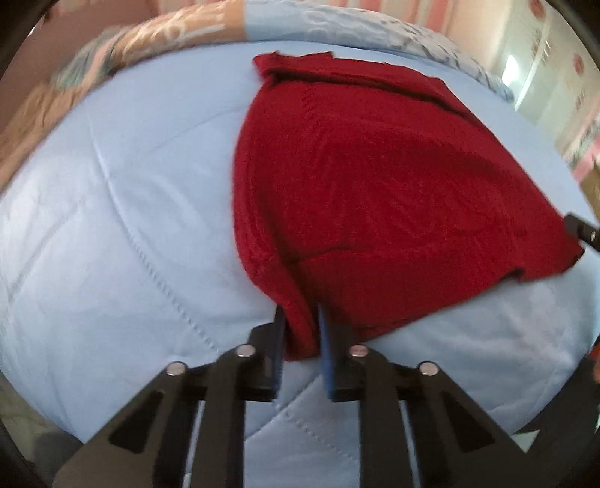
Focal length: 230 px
> depth from camera for the spot at (389, 379)
(Unit: centimeters) Round it. Write numbers in words.
Six centimetres.
> Which has more distance from the camera: the spot at (226, 354) or the spot at (234, 308)?
The spot at (234, 308).
> From where this photo was taken, how far away is the spot at (392, 223), in centimeters? Round it. Write numbers in words.
Fifteen centimetres.
> What depth does the camera see the spot at (226, 332) at, in centimeters? Round it. Write numbers in words.
Twelve centimetres.
> Going by depth from the camera, is the spot at (153, 93) the nearer one relative to the spot at (482, 247)? Reply YES or NO.
NO.
